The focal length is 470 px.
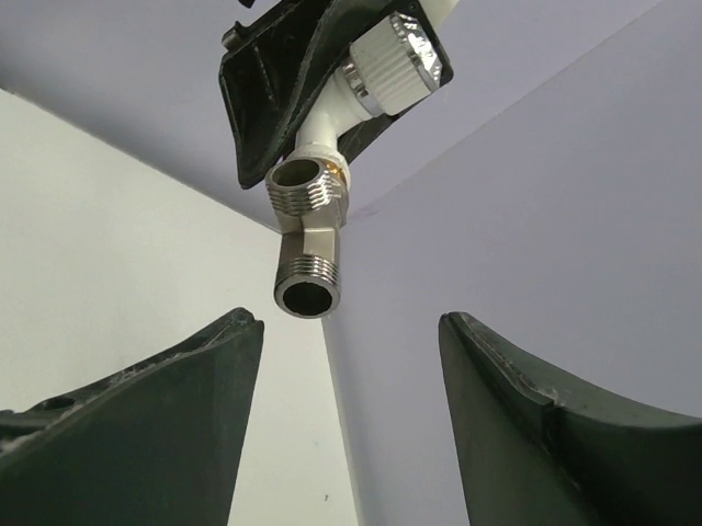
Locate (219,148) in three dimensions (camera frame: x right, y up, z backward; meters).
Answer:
(-0.238, 0.209, -0.862)

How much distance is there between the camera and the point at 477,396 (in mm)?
106

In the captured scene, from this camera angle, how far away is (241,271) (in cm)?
86.3

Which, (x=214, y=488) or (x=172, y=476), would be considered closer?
(x=172, y=476)

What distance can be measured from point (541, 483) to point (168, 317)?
0.680m

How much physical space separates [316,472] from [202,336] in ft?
2.376

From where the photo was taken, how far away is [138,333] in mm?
633

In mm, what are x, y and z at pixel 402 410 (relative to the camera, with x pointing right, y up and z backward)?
(92, -264, -848)

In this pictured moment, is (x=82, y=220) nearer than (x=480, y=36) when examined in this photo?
Yes

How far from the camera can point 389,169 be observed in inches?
38.76

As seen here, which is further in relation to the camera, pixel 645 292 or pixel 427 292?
pixel 427 292

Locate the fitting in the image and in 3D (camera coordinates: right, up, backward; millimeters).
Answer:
[307,241], at (-14, 7, -150)

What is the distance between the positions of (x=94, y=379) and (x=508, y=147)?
0.763 metres

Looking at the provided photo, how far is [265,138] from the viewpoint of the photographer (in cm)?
21.6

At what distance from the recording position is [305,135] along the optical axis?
8.05 inches

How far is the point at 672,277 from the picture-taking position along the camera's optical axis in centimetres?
63.7

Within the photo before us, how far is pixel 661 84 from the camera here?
0.728 metres
